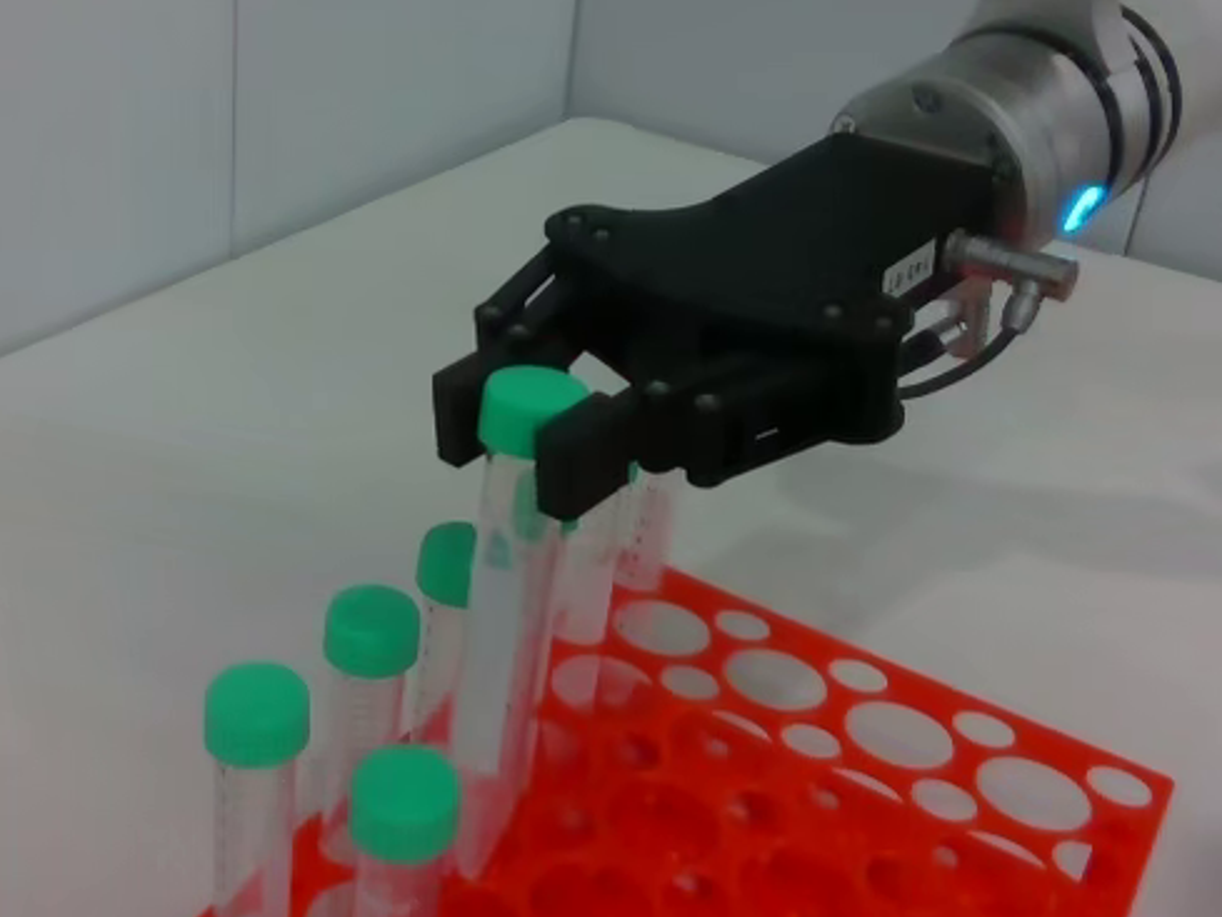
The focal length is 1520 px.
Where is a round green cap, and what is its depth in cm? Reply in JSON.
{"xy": [403, 788], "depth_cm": 28.7}
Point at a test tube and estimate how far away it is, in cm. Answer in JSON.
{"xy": [258, 705], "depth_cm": 30.2}
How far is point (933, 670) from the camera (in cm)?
53.5
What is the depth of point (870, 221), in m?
0.347
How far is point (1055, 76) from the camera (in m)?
0.382
